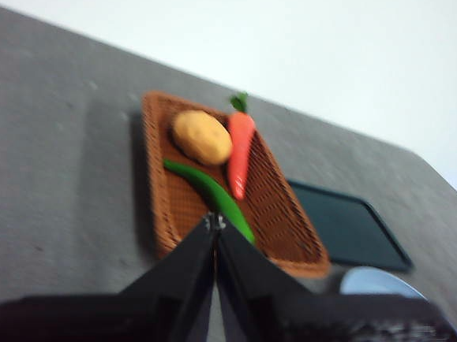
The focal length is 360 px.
The glossy dark green elongated pepper at 211,190 is located 30.2 cm from the end effector's fingertips.
